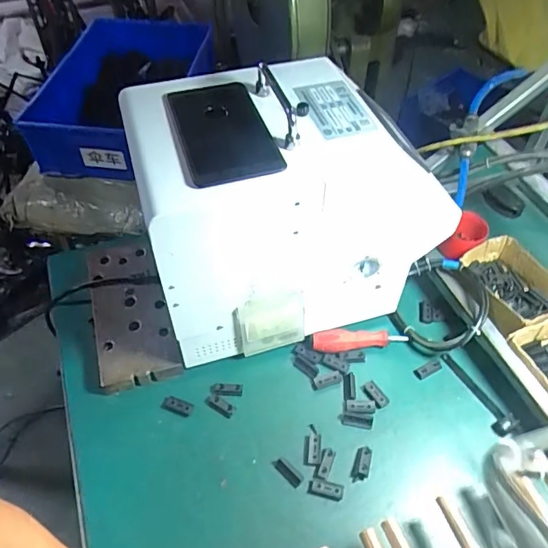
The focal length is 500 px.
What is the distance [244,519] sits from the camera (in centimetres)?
55.6

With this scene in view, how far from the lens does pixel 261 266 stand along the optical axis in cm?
53.8

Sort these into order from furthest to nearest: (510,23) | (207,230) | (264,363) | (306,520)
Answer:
1. (510,23)
2. (264,363)
3. (306,520)
4. (207,230)

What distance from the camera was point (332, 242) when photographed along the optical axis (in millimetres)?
539

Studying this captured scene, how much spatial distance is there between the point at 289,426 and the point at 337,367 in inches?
4.09

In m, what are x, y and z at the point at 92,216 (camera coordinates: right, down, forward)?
(-0.443, -0.140, 1.216)

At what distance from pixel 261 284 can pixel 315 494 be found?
0.244 meters

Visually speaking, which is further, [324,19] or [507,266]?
[324,19]

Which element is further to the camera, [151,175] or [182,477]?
[151,175]

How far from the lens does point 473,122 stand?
2.446 feet

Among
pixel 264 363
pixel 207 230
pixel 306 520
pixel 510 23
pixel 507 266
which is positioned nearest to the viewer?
pixel 207 230

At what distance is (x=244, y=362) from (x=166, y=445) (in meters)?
0.144

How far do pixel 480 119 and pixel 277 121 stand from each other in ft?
1.103

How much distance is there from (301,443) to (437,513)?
0.166 meters

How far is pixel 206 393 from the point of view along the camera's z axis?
0.638m

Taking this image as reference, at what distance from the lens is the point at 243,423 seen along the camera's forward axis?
2.024 feet

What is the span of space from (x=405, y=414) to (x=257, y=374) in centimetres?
19.6

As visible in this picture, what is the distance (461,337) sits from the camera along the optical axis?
63.5 cm

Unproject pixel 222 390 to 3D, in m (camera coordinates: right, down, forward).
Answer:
(-0.066, 0.149, 0.641)

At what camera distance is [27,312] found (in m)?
1.726

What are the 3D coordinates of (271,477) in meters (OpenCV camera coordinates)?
(-0.003, 0.235, 0.575)

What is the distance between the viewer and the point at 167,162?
25.92 inches

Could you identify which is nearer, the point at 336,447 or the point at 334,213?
the point at 334,213
